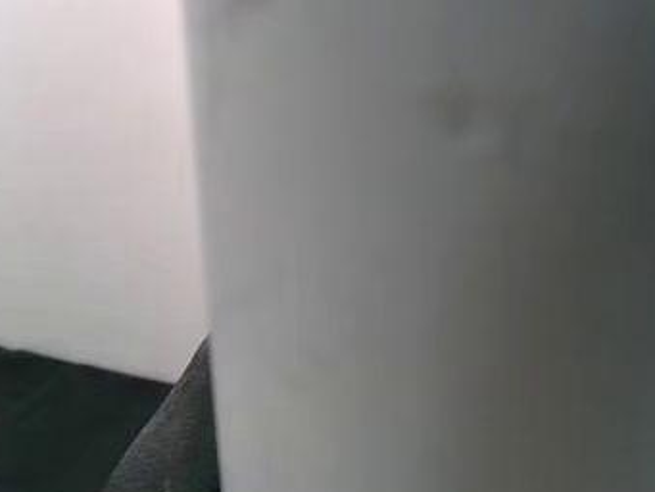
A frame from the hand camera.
the depth at point (412, 166)? Answer in cm. Answer in JSON.
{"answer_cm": 8.5}

What distance separates point (315, 112) from the camera? Answer in cm. Answer in JSON.
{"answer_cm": 9.8}

10 centimetres: is point (452, 462) farther than that from the camera? Answer in JSON.
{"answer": false}

Give me the depth of point (300, 264). Answer in cm. Answer in JSON.
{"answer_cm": 9.5}

